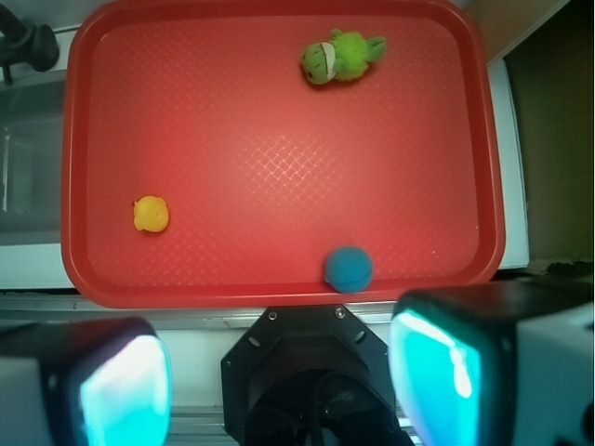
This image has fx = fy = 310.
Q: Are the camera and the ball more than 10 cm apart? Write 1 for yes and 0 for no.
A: 1
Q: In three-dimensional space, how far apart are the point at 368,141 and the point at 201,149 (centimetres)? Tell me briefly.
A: Close to 16 cm.
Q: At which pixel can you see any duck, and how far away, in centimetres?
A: 152,215, 27 cm
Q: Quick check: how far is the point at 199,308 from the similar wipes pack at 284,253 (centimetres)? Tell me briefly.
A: I can't spot any similar wipes pack.
